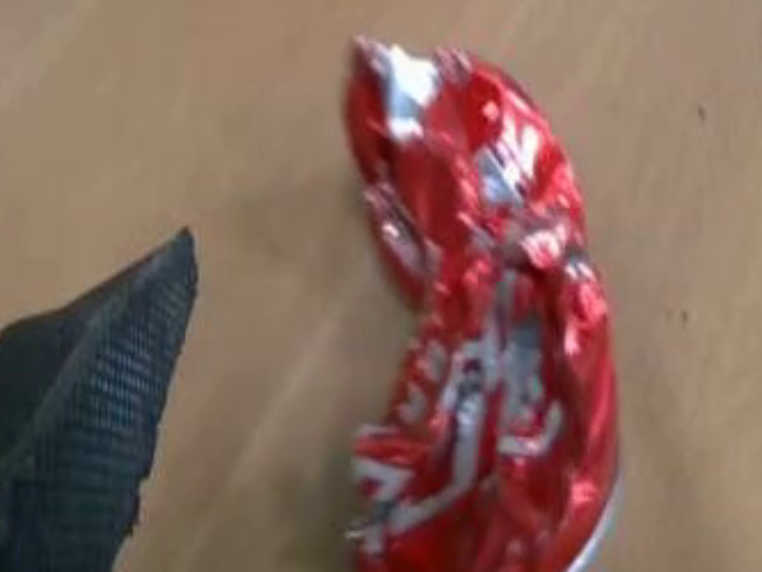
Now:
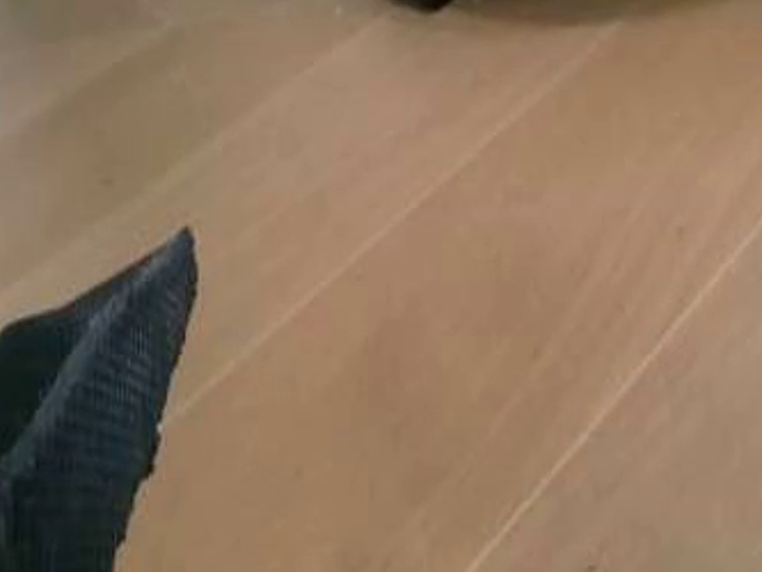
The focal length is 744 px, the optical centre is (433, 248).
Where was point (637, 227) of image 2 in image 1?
[216, 245]
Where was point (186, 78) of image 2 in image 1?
out of view
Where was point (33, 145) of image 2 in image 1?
out of view
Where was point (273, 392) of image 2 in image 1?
out of view
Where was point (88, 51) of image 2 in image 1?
out of view
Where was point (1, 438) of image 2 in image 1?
on the gripper
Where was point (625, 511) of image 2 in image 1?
out of view
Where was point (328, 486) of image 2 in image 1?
out of view
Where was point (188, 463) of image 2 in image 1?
out of view
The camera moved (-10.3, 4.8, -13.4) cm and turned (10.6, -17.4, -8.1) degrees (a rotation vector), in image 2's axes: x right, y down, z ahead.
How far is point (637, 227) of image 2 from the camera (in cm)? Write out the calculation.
In image 1: (216, 245)
Lens distortion: small
Corrected for the turn = (216, 245) rotated by (-10.6, 17.4, 8.1) degrees = (439, 368)
Disparity in x = 439 − 637 = -198 px
Pixels from centre = 439 − 433 = 6 px
Depth = (focal length × move right − pixels from centre × move ahead) ÷ disparity = (744 × (-10.3) − 6 × (-13.4)) ÷ (-198) = (-7663.2 − (-80.4)) ÷ (-198) = -7582.8 ÷ (-198) = 38.3 cm
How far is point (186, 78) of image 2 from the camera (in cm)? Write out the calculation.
In image 1: out of view, so can't triangulate
Depth by eye ≈ 53.4 cm
